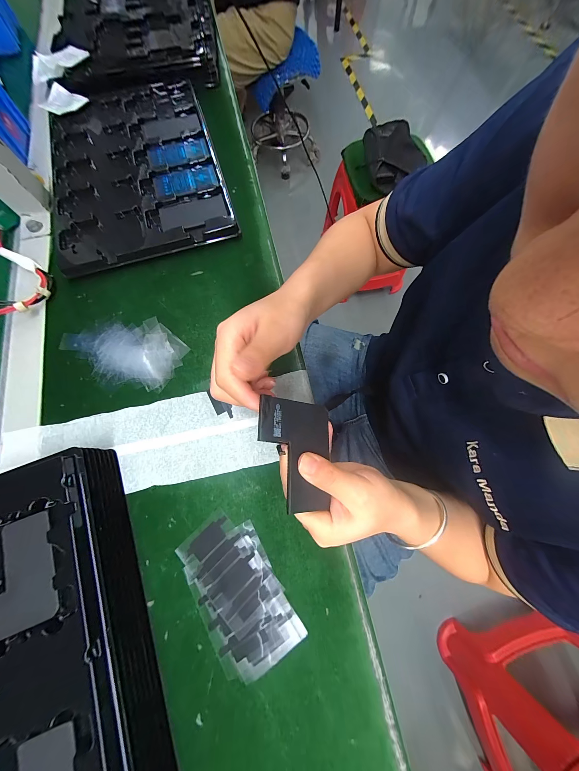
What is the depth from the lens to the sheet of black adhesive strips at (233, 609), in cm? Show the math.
Edge pixels: (202, 526), (273, 667)
Physical size parallel to the image plane ≈ 14.5 cm
Apparent size = √((273 − 202)² + (667 − 526)²) = 158 px
Focal length ≈ 250 px
Distance from the camera = focal length × physical size ÷ apparent size = 250 × 14.5 ÷ 158 = 22.9 cm
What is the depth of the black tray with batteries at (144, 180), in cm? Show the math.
Edge pixels: (53, 242), (229, 197)
Physical size parallel to the image plane ≈ 26.1 cm
Apparent size = √((229 − 53)² + (242 − 197)²) = 182 px
Distance from the camera = focal length × physical size ÷ apparent size = 250 × 26.1 ÷ 182 = 35.9 cm
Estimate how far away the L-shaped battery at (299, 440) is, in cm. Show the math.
Edge pixels: (293, 400), (293, 514)
Physical size parallel to the image plane ≈ 8.3 cm
Apparent size = 514 − 400 = 114 px
Distance from the camera = focal length × physical size ÷ apparent size = 250 × 8.3 ÷ 114 = 18.2 cm
